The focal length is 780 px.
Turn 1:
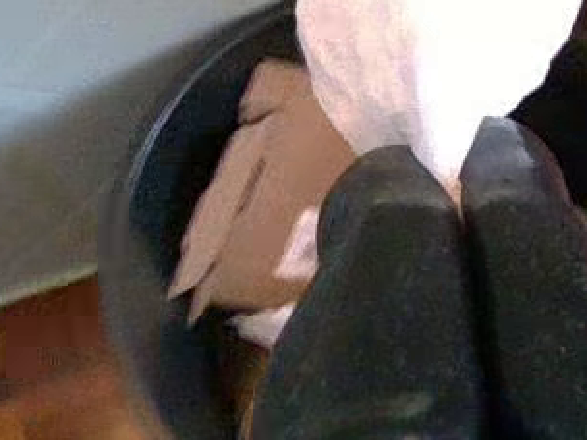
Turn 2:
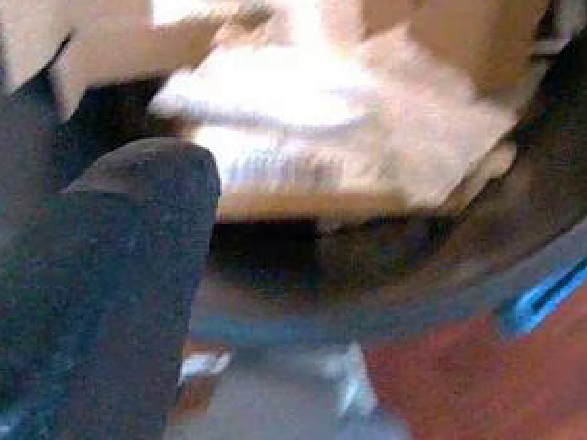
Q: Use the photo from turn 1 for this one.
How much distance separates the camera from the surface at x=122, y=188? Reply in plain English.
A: The camera is 15.7 inches from the surface at x=122, y=188.
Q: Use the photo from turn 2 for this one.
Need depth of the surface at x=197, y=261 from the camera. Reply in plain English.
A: It's 3.9 inches away.
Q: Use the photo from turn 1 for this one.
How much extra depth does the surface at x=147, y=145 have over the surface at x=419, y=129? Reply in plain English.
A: The gap is 12.4 inches.
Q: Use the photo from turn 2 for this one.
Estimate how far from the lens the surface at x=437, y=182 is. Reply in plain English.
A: Estimated at 13.0 inches.
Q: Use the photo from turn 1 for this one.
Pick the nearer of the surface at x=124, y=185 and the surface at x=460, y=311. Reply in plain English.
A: Looks like the surface at x=460, y=311.
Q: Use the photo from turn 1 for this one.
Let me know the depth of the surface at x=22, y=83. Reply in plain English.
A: Estimated at 16.0 inches.
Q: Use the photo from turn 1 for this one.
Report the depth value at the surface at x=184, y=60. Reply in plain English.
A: Its depth is about 17.3 inches.
